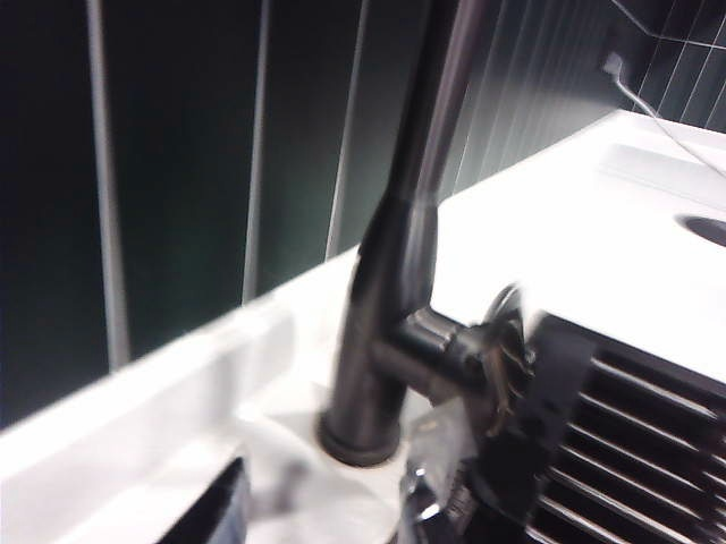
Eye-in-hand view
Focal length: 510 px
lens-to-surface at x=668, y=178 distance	105.2cm
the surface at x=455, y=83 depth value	19.6cm
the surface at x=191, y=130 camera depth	20.0cm
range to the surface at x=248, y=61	21.3cm
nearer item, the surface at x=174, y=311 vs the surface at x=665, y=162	the surface at x=174, y=311
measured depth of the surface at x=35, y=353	17.9cm
